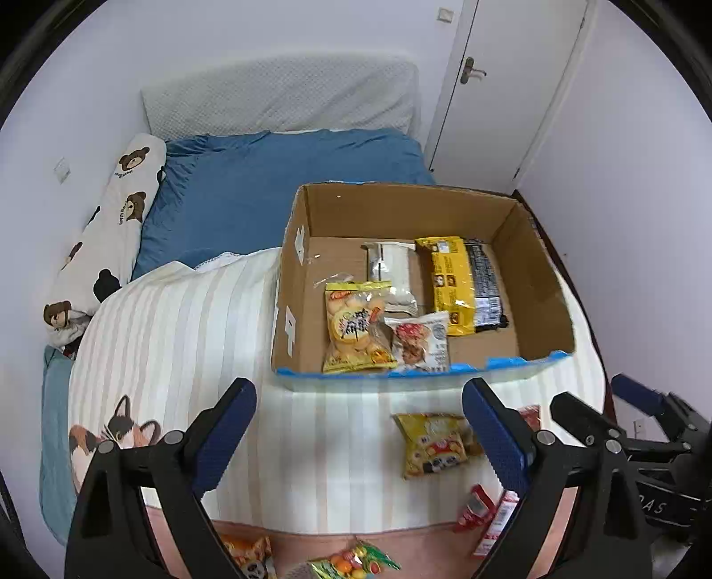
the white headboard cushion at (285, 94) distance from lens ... 1067mm
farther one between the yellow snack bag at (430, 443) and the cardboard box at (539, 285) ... the cardboard box
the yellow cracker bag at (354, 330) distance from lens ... 310mm
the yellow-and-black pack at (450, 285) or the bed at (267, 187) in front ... the yellow-and-black pack
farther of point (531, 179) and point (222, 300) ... point (531, 179)
